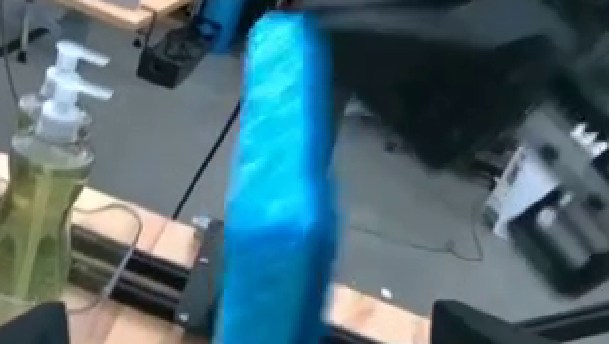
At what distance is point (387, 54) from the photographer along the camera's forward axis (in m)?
0.185

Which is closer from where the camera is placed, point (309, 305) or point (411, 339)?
point (309, 305)

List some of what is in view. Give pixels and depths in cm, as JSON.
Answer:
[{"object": "sponge", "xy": [268, 238], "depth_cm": 9.5}]

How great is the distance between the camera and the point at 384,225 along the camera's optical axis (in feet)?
10.243

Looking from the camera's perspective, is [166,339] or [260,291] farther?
[166,339]

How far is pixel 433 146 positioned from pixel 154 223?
58.3 centimetres

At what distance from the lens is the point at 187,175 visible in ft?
8.979

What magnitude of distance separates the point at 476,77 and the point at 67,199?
0.334 m

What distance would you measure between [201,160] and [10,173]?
2.481 m

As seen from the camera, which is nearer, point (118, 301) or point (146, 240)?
point (118, 301)

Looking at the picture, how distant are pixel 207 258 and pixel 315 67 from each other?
22.63 inches

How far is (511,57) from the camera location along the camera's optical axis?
203 millimetres

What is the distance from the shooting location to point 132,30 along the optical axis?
173.0cm

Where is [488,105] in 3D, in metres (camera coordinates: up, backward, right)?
(0.020, -0.210, 0.055)

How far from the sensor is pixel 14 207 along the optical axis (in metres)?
0.447

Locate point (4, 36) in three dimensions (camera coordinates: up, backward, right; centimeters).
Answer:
(70.5, -312.3, -153.9)

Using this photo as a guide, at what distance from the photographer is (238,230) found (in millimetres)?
98

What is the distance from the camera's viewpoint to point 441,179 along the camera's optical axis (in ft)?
12.997
